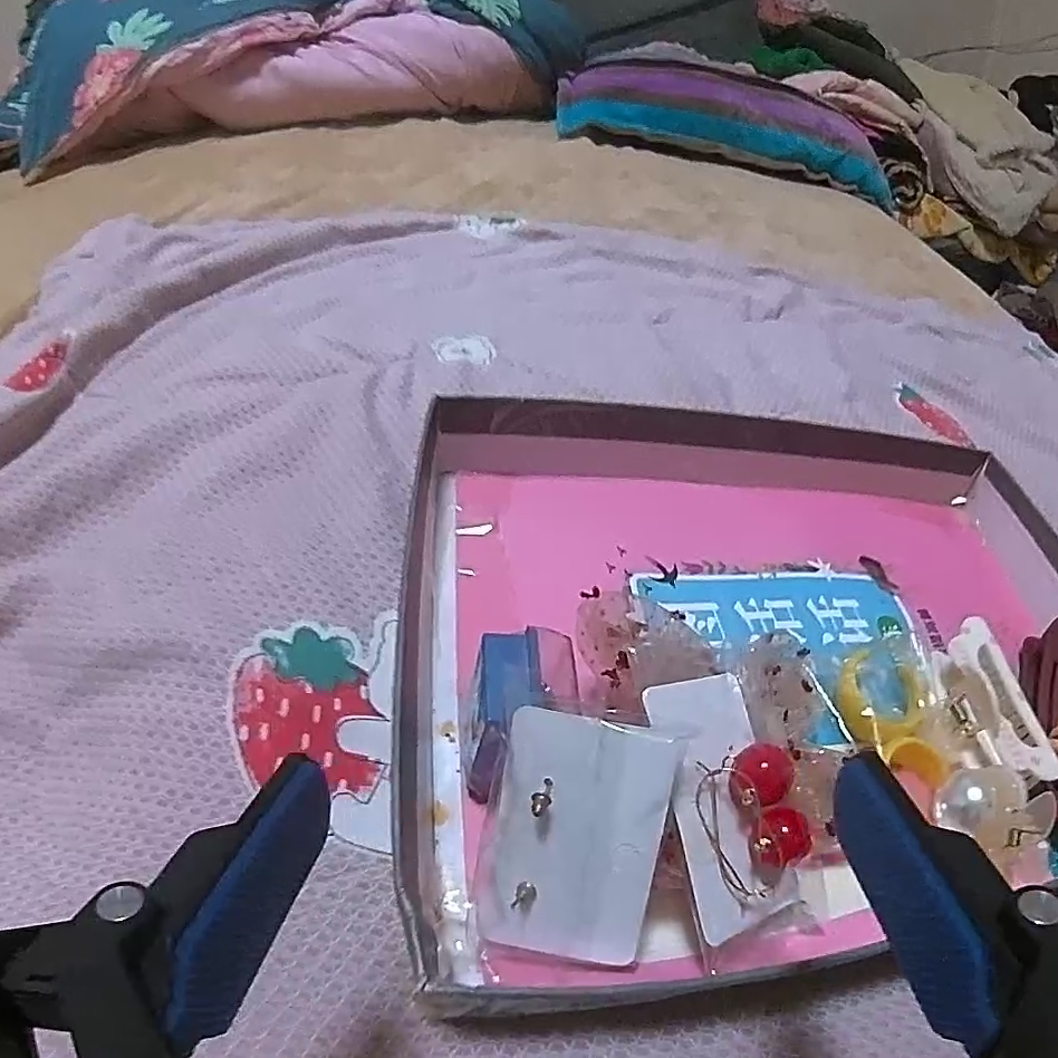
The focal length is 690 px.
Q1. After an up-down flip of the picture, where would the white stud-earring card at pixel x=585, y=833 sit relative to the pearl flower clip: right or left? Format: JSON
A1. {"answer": "left"}

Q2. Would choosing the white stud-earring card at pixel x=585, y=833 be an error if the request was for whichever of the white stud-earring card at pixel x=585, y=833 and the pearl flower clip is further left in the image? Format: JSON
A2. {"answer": "no"}

